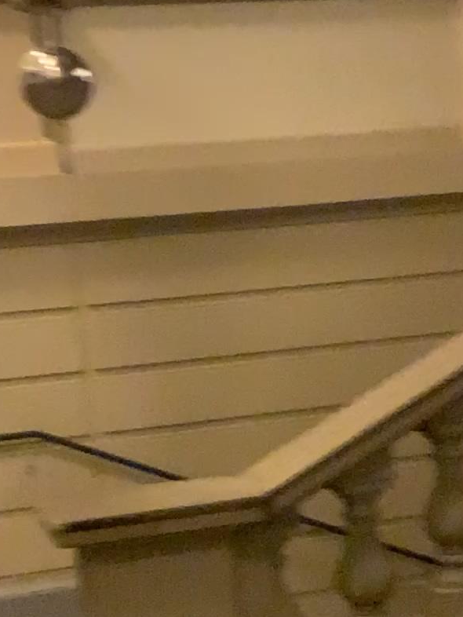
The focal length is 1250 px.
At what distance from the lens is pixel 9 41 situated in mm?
3278

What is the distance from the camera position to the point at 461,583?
3644 mm

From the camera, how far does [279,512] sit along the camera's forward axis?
11.4ft

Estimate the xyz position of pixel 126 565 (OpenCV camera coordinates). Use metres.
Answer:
(-0.28, 0.69, 3.31)

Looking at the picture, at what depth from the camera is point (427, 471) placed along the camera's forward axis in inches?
144

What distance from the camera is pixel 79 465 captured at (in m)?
3.66

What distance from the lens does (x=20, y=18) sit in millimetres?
3312

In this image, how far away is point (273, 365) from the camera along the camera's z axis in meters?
3.72

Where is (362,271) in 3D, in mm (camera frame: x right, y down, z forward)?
(389, -110, 3726)

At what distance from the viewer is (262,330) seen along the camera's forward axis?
3.72m

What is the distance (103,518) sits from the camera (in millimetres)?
3320
